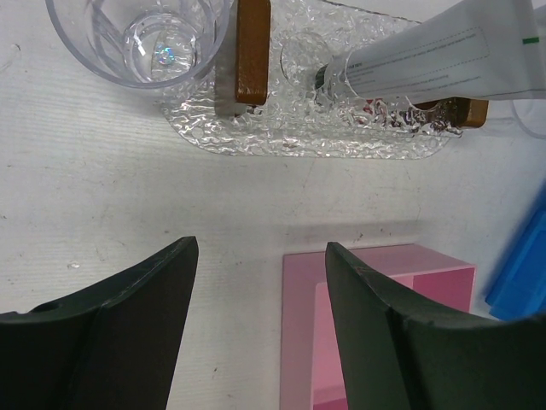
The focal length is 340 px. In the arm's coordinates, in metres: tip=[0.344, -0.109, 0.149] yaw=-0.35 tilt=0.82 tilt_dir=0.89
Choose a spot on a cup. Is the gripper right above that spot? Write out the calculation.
Cup: at (154, 47)
Where the gripper would land: (213, 210)
Error right in the image ~ -0.042 m
Error up in the image ~ 0.121 m
Image right, in the arm's axes = (cos(yaw), sin(yaw)) = (cos(-0.35), sin(-0.35)) = (0.939, -0.343)
Image up, in the arm's axes = (-sin(yaw), cos(yaw)) = (0.343, 0.939)
Move = error right * image right + error up * image up = -0.042 * (0.939, -0.343) + 0.121 * (0.343, 0.939) = (0.002, 0.128) m
New position = tip + move = (0.344, -0.109) + (0.002, 0.128) = (0.346, 0.019) m
Length of the move = sqrt(0.002**2 + 0.128**2) = 0.128 m
Lined up (within 0.02 m)? 0.128 >= 0.02, so no
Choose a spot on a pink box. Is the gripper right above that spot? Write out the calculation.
Pink box: at (311, 377)
Where the gripper would land: (213, 210)
Error right in the image ~ 0.060 m
Error up in the image ~ -0.119 m
Image right, in the arm's axes = (cos(yaw), sin(yaw)) = (cos(-0.35), sin(-0.35)) = (0.939, -0.343)
Image up, in the arm's axes = (-sin(yaw), cos(yaw)) = (0.343, 0.939)
Move = error right * image right + error up * image up = 0.060 * (0.939, -0.343) + (-0.119) * (0.343, 0.939) = (0.016, -0.132) m
New position = tip + move = (0.344, -0.109) + (0.016, -0.132) = (0.360, -0.241) m
Length of the move = sqrt(0.016**2 + (-0.132)**2) = 0.133 m
Lined up (within 0.02 m)? 0.133 >= 0.02, so no
